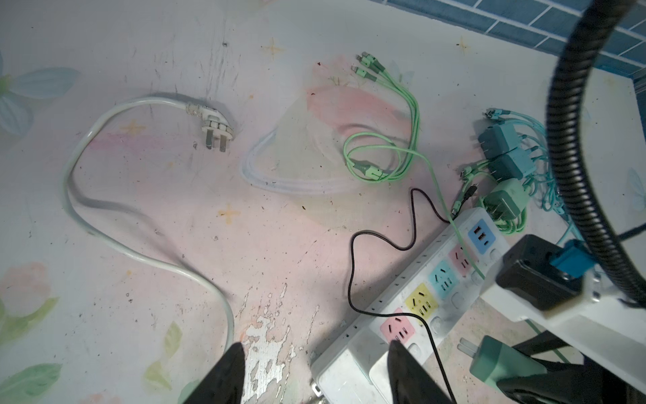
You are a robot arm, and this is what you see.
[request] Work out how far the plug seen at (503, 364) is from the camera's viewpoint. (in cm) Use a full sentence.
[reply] Looking through the camera, the plug seen at (503, 364) is about 20.1 cm away.
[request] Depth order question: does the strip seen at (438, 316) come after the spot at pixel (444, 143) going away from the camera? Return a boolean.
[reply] False
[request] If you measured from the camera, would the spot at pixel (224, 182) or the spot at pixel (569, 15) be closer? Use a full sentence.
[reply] Depth-wise, of the spot at pixel (224, 182) and the spot at pixel (569, 15), the nearer is the spot at pixel (224, 182).
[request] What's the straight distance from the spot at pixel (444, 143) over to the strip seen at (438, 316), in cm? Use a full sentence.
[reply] A straight line from the spot at pixel (444, 143) to the strip seen at (438, 316) would be 24.1 cm long.
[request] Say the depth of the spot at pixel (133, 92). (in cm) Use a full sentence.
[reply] Looking through the camera, the spot at pixel (133, 92) is about 26.1 cm away.
